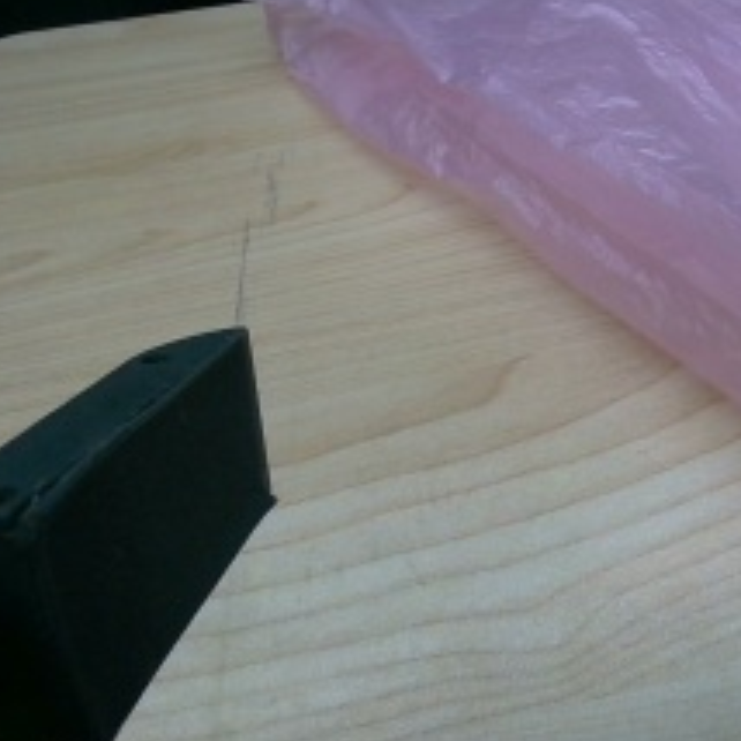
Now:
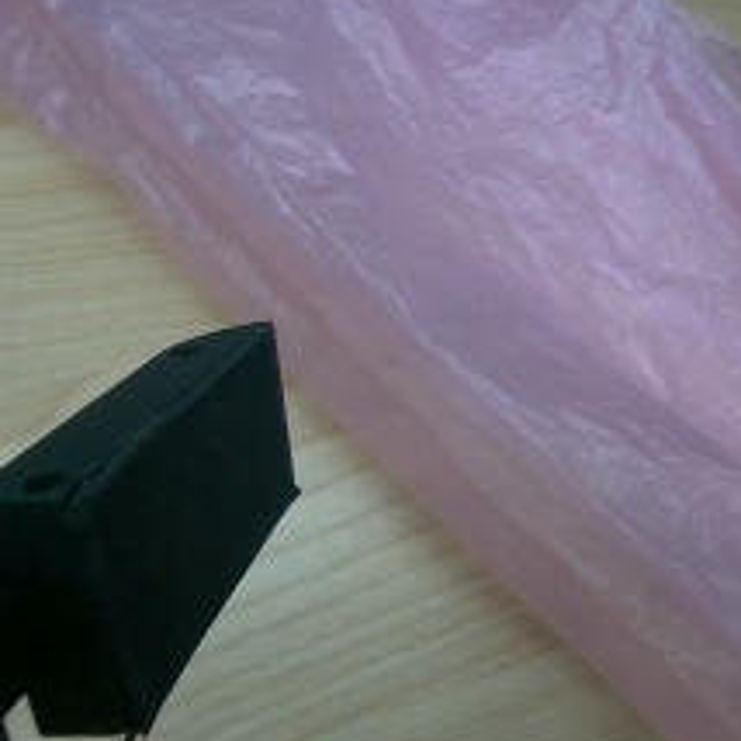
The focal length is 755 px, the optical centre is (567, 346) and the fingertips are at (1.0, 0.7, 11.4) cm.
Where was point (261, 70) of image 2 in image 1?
[607, 91]
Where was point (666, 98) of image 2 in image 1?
out of view
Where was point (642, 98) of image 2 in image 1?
out of view
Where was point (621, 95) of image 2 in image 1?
out of view
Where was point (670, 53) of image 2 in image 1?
out of view
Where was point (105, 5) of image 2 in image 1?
[483, 67]
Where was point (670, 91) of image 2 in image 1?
out of view
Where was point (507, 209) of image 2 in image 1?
out of view
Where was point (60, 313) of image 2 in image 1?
[484, 315]
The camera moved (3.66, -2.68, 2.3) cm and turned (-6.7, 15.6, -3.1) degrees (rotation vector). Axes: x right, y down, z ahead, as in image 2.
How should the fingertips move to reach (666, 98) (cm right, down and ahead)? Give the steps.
Same point in image 1: out of view, so can't triangulate
Depth ~ 25.0 cm
Right of the camera = (x - centre x) * depth / focal length = (666 - 567) * 25.0 / 755 = 3.3 cm
Down from the camera = (y - centre y) * depth / focal length = (98 - 346) * 25.0 / 755 = -8.2 cm
Offset = (right, down, depth) - fingertips = (3.3, -8.2, 25.0) - (1.0, 0.7, 11.4) = (2.3, -8.9, 13.6) cm
Between the fingers? no
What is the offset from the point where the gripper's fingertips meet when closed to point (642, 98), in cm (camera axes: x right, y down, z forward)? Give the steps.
Same point in image 1: out of view, so can't triangulate
Depth ~ 25.0 cm
Right of the camera = (x - centre x) * depth / focal length = (642 - 567) * 25.0 / 755 = 2.5 cm
Down from the camera = (y - centre y) * depth / focal length = (98 - 346) * 25.0 / 755 = -8.2 cm
Offset = (right, down, depth) - fingertips = (2.5, -8.2, 25.0) - (1.0, 0.7, 11.4) = (1.5, -8.9, 13.6) cm
Between the fingers? no
